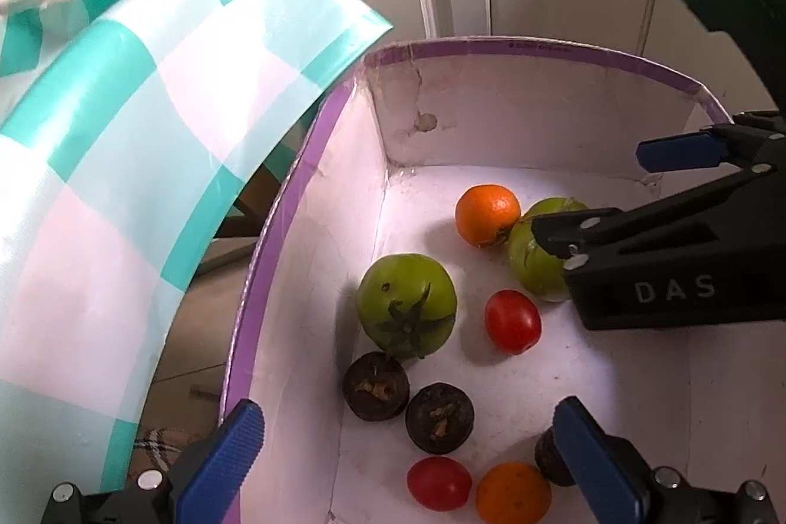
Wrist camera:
Sweeping the green fruit at (x=406, y=299) farther from the small dark shrivelled fruit at (x=550, y=464): fingers go on which side of the green fruit at (x=406, y=299), right or left, in the camera view?
Answer: right
Sweeping the small dark shrivelled fruit at (x=550, y=464) closer to the green fruit at (x=406, y=299): fingers go on which side of the small dark shrivelled fruit at (x=550, y=464), right or left, in the camera view?
Answer: right
Reading the image from its top edge downward, does the dark wrinkled round fruit at (x=439, y=415) come before the green fruit at (x=406, y=299)?
Answer: no
